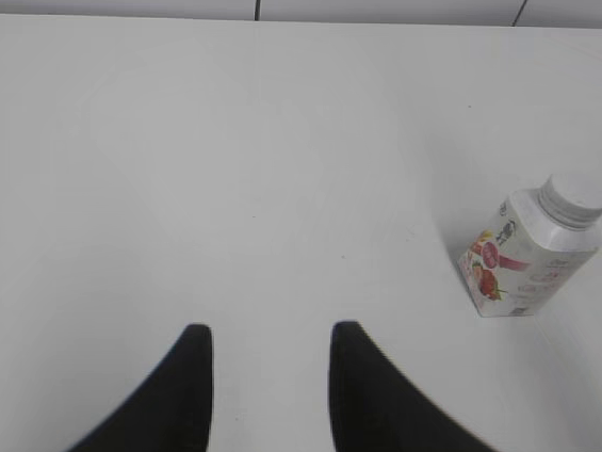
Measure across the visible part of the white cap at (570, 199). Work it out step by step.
Real size ~ 3.6 cm
Edges: (570, 174), (570, 226)
Size in the image = 226 - 174 = 52 px
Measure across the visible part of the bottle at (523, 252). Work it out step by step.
Real size ~ 12.4 cm
Edges: (474, 302), (591, 184)
Size in the image = sqrt((591 - 474)**2 + (302 - 184)**2) = 166 px
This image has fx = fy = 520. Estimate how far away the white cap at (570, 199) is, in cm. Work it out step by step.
Depth = focal length * real size / size in the image = 520 * 3.6 / 52 = 36.0 cm
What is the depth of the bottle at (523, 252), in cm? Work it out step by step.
Depth = focal length * real size / size in the image = 520 * 12.4 / 166 = 38.8 cm
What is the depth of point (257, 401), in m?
0.35
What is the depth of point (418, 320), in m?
0.41
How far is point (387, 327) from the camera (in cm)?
40.1
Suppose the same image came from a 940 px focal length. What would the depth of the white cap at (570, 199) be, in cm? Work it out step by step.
Depth = focal length * real size / size in the image = 940 * 3.6 / 52 = 65.1 cm
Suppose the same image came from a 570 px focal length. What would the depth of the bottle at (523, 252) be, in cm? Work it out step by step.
Depth = focal length * real size / size in the image = 570 * 12.4 / 166 = 42.6 cm
